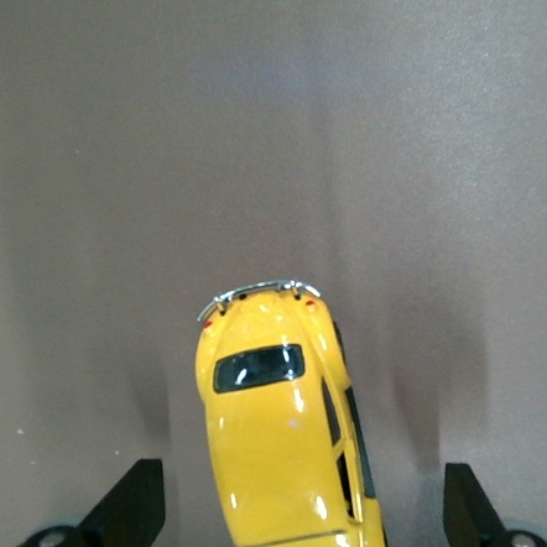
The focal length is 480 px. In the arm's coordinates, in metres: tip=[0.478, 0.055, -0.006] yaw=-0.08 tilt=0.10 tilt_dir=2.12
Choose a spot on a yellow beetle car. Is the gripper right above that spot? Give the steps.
Yellow beetle car: pixel (288, 447)
Going straight down, the gripper lands at: (308, 473)
Offset right in the picture ≈ -0.001 m
Offset up in the picture ≈ 0.022 m
Picture right, in the arm's axes = (cos(yaw), sin(yaw)) = (cos(-0.08), sin(-0.08)) = (0.997, -0.080)
Picture up, in the arm's axes = (-sin(yaw), cos(yaw)) = (0.080, 0.997)
Move = offset right × picture right + offset up × picture up = -0.001 × (0.997, -0.080) + 0.022 × (0.080, 0.997) = (0.001, 0.022) m
Goal = tip + move = (0.478, 0.055) + (0.001, 0.022) = (0.479, 0.077) m
Distance to move = √(0.001² + 0.022²) = 0.022 m
Lined up (within 0.02 m)? 0.022 ≥ 0.02, so no
